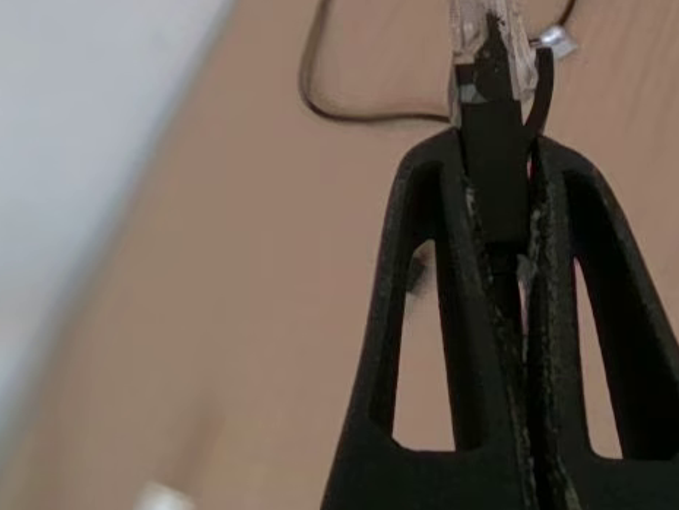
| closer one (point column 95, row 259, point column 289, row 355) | Point column 289, row 355. |
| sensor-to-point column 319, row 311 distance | 45.3 centimetres. |
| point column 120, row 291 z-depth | 51.2 centimetres. |
